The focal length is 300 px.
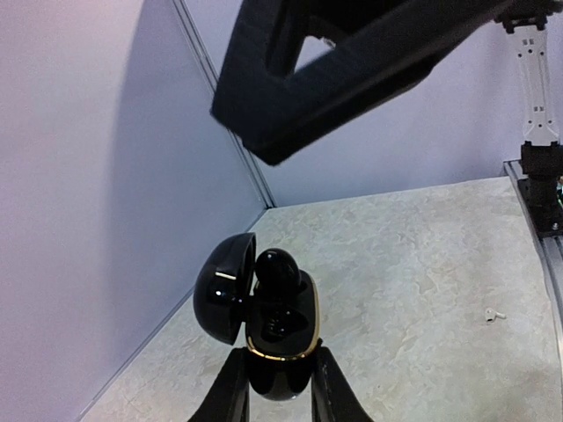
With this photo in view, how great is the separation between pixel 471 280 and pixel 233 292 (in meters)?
0.44

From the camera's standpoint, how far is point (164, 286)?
0.66m

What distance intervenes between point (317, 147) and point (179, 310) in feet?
1.85

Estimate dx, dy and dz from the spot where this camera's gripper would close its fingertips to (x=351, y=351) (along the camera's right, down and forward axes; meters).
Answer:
(0.100, 0.147, 0.282)

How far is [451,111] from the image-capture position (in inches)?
23.76

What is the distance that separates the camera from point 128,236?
1.971 ft

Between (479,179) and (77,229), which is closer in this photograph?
(77,229)

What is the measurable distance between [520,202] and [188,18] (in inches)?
39.66

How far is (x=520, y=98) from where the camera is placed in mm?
501

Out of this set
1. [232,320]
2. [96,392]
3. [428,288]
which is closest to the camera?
[232,320]

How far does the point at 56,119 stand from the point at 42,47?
0.567 feet

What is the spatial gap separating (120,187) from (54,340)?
0.36 m

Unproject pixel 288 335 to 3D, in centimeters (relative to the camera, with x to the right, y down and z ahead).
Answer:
(0.3, 3.7, 8.1)

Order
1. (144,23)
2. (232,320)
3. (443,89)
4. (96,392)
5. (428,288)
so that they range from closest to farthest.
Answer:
(232,320)
(428,288)
(96,392)
(443,89)
(144,23)

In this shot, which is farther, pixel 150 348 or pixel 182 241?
pixel 182 241

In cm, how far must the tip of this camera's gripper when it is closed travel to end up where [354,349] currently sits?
33.5

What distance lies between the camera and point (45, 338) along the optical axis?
0.41 meters

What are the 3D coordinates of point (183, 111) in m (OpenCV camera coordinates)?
(-0.263, -0.265, 0.769)

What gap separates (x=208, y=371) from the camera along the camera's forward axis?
0.44 m

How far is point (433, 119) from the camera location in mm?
636

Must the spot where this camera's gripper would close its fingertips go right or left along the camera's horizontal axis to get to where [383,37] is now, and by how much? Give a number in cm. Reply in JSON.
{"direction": "right", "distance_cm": 2.1}

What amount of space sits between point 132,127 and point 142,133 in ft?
0.09

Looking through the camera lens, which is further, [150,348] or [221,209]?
[221,209]

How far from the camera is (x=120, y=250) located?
57.9 cm

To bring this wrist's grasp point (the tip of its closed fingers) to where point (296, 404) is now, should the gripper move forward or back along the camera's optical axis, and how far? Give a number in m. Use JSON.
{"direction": "forward", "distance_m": 0.236}

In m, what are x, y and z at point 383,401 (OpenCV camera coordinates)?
(0.122, 0.228, 0.286)

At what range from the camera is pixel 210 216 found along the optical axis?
810 mm
